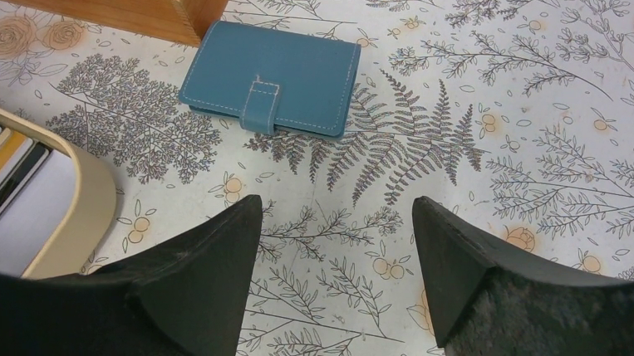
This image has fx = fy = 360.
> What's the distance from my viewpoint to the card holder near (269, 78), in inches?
9.0 inches
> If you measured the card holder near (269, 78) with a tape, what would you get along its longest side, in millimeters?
104 millimeters
